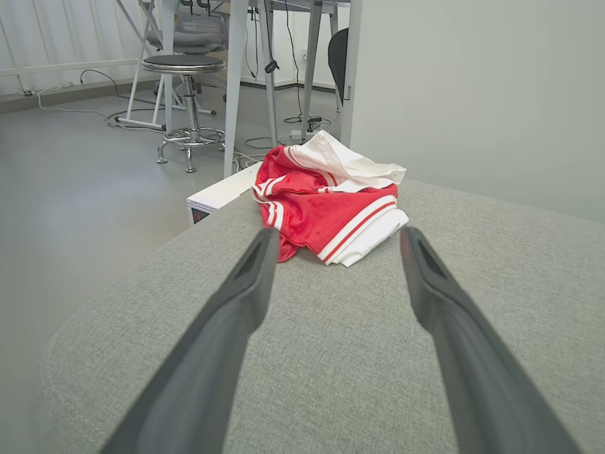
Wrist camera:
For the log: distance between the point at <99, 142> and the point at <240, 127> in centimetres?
~80.8 centimeters

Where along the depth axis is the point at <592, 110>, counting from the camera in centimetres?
~50.3 centimeters

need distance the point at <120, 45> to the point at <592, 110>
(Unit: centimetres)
~329.8 centimeters

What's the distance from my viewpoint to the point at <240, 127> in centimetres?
~199.4 centimeters

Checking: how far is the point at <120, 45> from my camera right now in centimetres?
~265.0 centimeters

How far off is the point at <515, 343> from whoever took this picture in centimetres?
~23.8 centimeters

